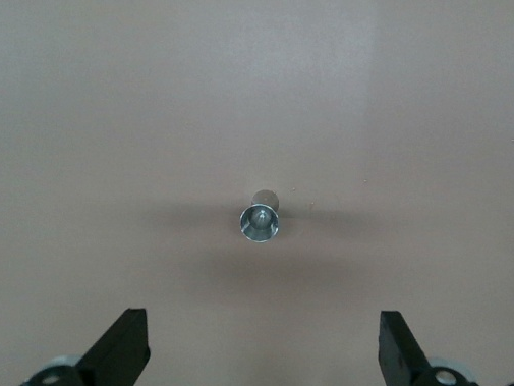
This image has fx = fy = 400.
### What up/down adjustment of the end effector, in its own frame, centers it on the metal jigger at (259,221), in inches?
Down: 1.4 inches

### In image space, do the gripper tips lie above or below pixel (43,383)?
Above

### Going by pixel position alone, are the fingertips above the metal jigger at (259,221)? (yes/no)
No

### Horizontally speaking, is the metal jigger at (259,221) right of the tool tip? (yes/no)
No

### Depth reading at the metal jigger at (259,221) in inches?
19.6 inches

